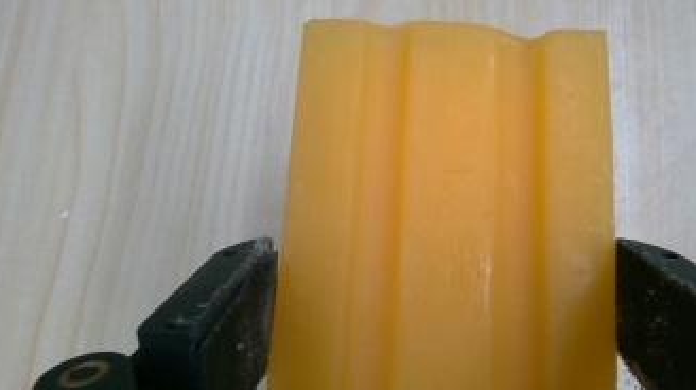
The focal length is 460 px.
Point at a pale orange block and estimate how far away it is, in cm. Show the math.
Pixel: (442, 380)
Opposite edges: (283, 256), (612, 256)
Size in the image = 612 - 283 = 329 px
Real size ≈ 5.8 cm
Distance from the camera = focal length × real size / size in the image = 460 × 5.8 / 329 = 8.1 cm
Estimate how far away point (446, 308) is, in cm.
7.9
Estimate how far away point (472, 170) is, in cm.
9.8
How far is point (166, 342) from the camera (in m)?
0.063
